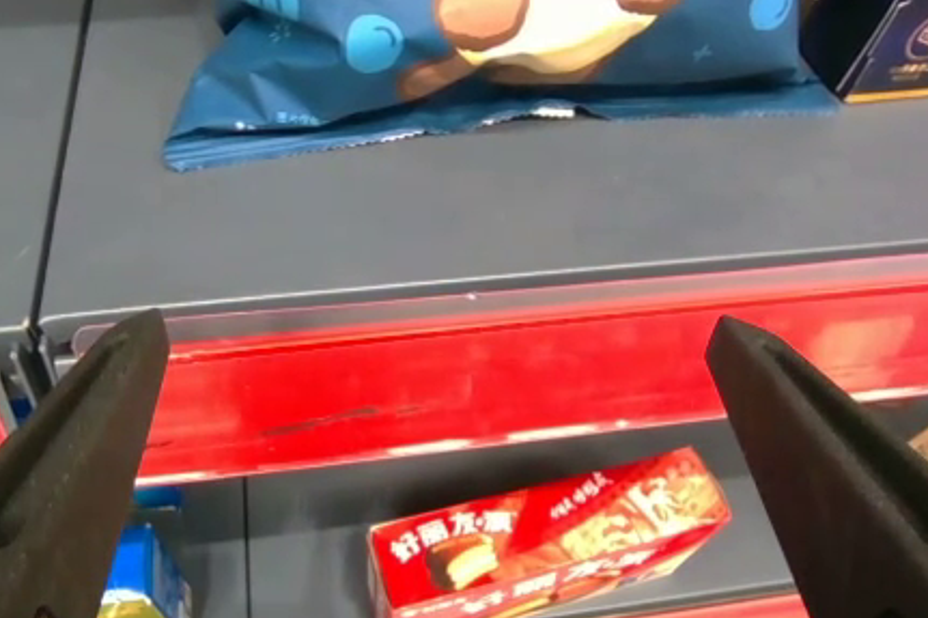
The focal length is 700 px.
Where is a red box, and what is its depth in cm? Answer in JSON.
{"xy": [545, 550], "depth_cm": 45.1}
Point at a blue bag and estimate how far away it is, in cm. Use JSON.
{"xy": [485, 33], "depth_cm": 17.8}
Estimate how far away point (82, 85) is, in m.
0.223
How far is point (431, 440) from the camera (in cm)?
19.8
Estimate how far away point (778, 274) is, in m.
0.188
